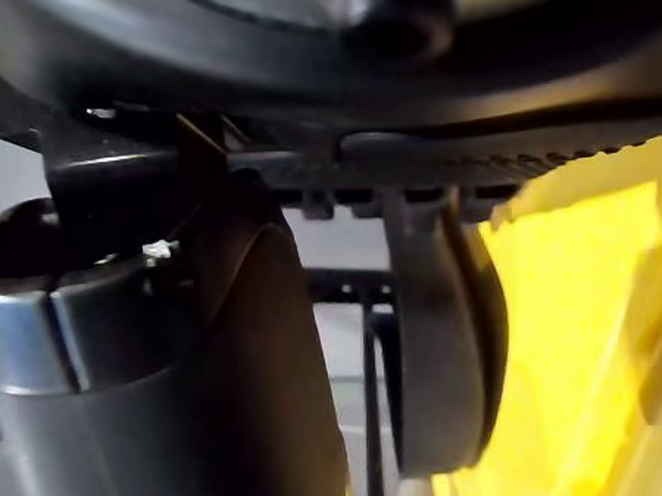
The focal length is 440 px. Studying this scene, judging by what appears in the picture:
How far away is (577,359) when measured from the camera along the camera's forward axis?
0.439 feet

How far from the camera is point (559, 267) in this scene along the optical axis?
14.5cm

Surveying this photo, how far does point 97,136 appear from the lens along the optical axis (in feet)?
0.203

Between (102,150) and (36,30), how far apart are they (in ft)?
0.051

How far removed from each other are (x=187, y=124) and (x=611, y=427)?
0.125 m

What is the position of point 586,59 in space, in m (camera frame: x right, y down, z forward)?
(0.028, -0.021, 0.049)

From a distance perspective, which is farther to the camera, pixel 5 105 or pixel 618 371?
pixel 618 371

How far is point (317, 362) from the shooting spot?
86mm

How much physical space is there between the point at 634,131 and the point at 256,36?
0.169 feet

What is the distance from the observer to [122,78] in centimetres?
5.4

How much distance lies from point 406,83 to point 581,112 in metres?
0.024

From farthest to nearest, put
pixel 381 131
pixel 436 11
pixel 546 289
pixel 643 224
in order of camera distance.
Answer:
1. pixel 546 289
2. pixel 643 224
3. pixel 381 131
4. pixel 436 11

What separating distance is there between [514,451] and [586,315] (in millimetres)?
76

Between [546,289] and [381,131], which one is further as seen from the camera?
[546,289]

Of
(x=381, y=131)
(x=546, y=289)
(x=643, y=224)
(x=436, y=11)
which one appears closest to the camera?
(x=436, y=11)

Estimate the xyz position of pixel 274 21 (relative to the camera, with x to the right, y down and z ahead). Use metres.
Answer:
(-0.006, -0.024, 0.048)

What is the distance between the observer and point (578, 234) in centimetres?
13.5

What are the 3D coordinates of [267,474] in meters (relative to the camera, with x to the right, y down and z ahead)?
(-0.010, 0.035, 0.069)

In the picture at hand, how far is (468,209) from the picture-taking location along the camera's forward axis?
9.2cm

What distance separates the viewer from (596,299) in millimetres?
126

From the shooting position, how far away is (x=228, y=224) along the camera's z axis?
65 mm

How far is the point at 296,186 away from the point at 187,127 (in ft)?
0.078

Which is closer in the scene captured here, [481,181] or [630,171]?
[481,181]
